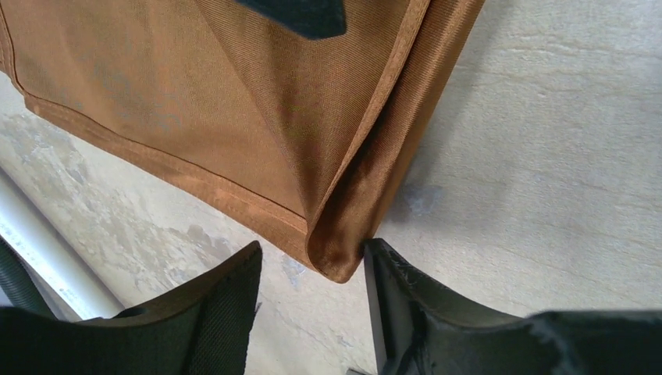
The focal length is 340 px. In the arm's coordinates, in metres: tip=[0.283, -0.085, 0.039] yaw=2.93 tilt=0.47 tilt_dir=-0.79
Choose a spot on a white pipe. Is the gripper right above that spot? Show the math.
White pipe: pixel (28, 232)
Going straight down, the gripper lands at: (327, 234)
Gap right in the picture ≈ -0.271 m
Gap up in the picture ≈ -0.083 m
Picture right, in the arm's axes = (cos(yaw), sin(yaw)) = (cos(2.93), sin(2.93)) = (-0.978, 0.210)
Picture up, in the arm's axes = (-sin(yaw), cos(yaw)) = (-0.210, -0.978)
Move = gap right × picture right + gap up × picture up = -0.271 × (-0.978, 0.210) + (-0.083) × (-0.210, -0.978) = (0.282, 0.024) m
Goal = tip + move = (0.283, -0.085) + (0.282, 0.024) = (0.565, -0.061) m
Distance to move = √(0.282² + 0.024²) = 0.283 m
Lined up (within 0.02 m)? 0.283 ≥ 0.02, so no
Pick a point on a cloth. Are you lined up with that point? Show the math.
Cloth: pixel (274, 119)
Going straight down, the gripper lands at: (327, 234)
Gap right in the picture ≈ -0.027 m
Gap up in the picture ≈ 0.049 m
Picture right, in the arm's axes = (cos(yaw), sin(yaw)) = (cos(2.93), sin(2.93)) = (-0.978, 0.210)
Picture up, in the arm's axes = (-sin(yaw), cos(yaw)) = (-0.210, -0.978)
Move = gap right × picture right + gap up × picture up = -0.027 × (-0.978, 0.210) + 0.049 × (-0.210, -0.978) = (0.016, -0.054) m
Goal = tip + move = (0.283, -0.085) + (0.016, -0.054) = (0.299, -0.139) m
Distance to move = √(0.016² + (-0.054)²) = 0.056 m
Lined up (within 0.02 m)? 0.056 ≥ 0.02, so no
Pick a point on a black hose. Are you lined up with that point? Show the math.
Black hose: pixel (19, 288)
Going straight down, the gripper lands at: (327, 234)
Gap right in the picture ≈ -0.376 m
Gap up in the picture ≈ -0.200 m
Picture right, in the arm's axes = (cos(yaw), sin(yaw)) = (cos(2.93), sin(2.93)) = (-0.978, 0.210)
Picture up, in the arm's axes = (-sin(yaw), cos(yaw)) = (-0.210, -0.978)
Move = gap right × picture right + gap up × picture up = -0.376 × (-0.978, 0.210) + (-0.200) × (-0.210, -0.978) = (0.410, 0.117) m
Goal = tip + move = (0.283, -0.085) + (0.410, 0.117) = (0.693, 0.032) m
Distance to move = √(0.410² + 0.117²) = 0.426 m
Lined up (within 0.02 m)? 0.426 ≥ 0.02, so no
